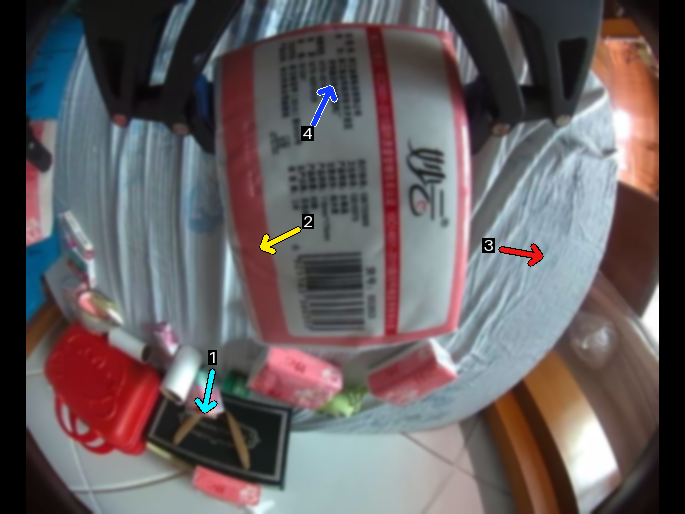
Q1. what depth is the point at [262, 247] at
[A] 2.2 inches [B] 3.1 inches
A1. [B]

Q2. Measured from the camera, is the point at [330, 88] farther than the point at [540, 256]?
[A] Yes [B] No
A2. [B]

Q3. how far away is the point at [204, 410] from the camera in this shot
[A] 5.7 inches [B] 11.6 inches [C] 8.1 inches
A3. [B]

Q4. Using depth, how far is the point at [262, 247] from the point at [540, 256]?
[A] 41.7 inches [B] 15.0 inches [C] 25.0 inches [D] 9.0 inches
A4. [B]

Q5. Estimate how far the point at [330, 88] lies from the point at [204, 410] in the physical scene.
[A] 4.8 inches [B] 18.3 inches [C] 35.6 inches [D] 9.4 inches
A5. [B]

